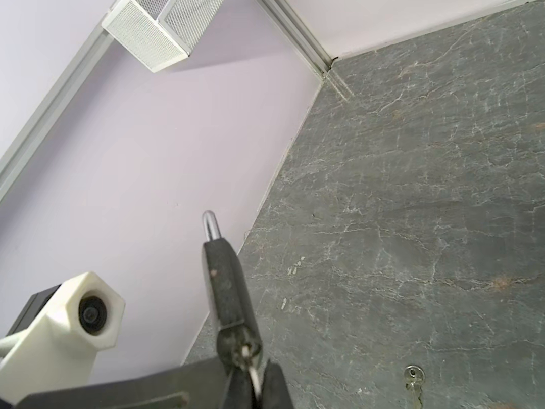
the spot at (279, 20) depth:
71.0 cm
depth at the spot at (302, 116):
73.1 cm
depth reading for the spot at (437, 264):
38.3 cm
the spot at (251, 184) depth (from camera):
69.9 cm
